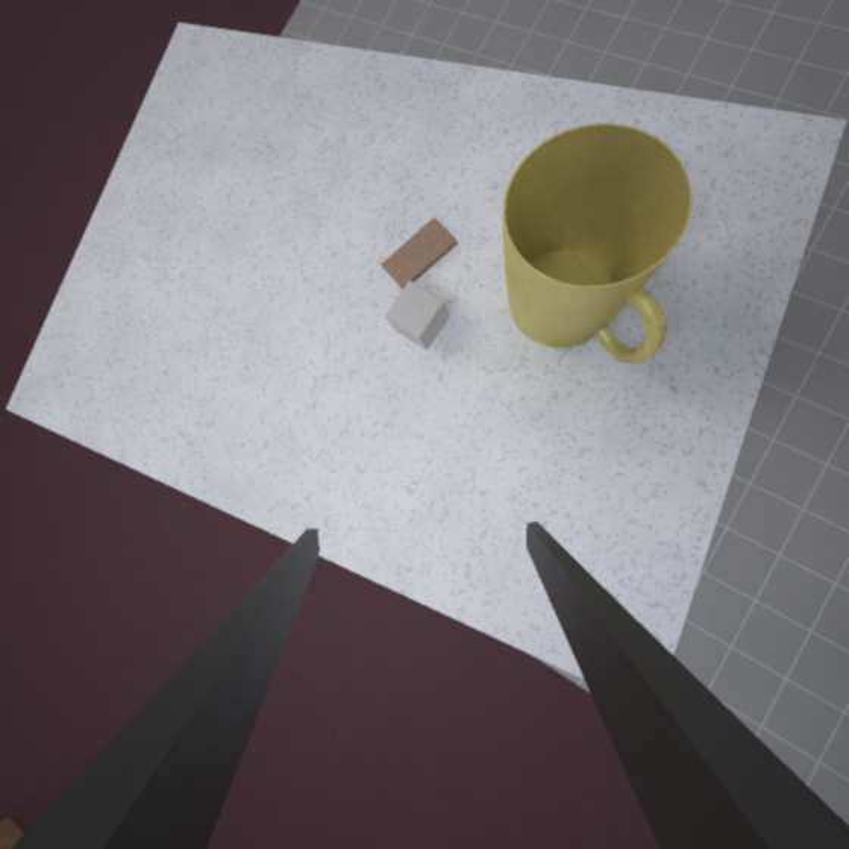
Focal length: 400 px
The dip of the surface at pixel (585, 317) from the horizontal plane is 87 deg.
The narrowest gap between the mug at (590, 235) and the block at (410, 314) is 44 mm.
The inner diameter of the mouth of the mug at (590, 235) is 86 mm.
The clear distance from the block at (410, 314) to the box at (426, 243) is 12 mm.
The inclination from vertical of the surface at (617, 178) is 2 deg.
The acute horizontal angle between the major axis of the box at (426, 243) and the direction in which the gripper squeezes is 38 deg.
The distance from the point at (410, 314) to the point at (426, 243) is 74 mm.
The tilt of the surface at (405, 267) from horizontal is 0 deg.
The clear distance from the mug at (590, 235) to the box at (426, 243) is 54 mm.
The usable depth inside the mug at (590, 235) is 105 mm.
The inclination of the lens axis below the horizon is 77 deg.
